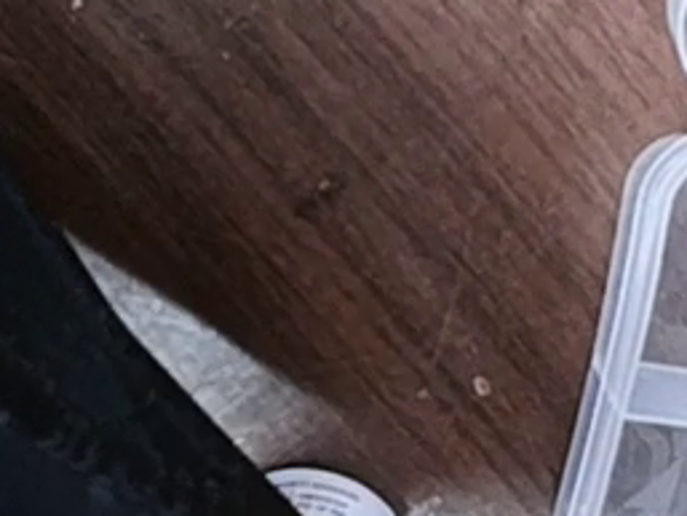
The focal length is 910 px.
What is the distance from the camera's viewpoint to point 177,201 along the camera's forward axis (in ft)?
0.38

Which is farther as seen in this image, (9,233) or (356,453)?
(356,453)

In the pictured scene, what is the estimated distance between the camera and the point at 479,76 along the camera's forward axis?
11.0cm

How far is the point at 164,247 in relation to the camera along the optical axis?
4.65 inches

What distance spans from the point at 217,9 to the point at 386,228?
35mm

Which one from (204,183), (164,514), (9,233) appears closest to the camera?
(164,514)

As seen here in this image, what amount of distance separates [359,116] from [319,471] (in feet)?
0.15

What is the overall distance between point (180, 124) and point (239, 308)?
0.03m

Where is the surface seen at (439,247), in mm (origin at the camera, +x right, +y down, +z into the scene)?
(12, -1, 116)

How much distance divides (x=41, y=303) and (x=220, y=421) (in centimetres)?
3.6

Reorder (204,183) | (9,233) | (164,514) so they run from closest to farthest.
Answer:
1. (164,514)
2. (9,233)
3. (204,183)

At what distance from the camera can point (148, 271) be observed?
4.70 inches

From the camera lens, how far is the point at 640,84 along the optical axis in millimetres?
109

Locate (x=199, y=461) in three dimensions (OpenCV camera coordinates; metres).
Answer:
(-0.015, 0.021, 0.090)

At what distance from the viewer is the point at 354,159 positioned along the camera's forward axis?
0.11 metres

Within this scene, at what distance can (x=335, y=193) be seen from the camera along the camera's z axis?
11.5 centimetres

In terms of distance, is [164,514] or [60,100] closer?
[164,514]

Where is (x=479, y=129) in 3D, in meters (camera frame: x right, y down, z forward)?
(0.017, -0.016, 0.112)

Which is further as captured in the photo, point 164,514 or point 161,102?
point 161,102

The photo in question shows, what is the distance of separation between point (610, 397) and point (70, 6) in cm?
8.3

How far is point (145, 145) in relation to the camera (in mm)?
115

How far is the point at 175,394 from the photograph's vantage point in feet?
0.32
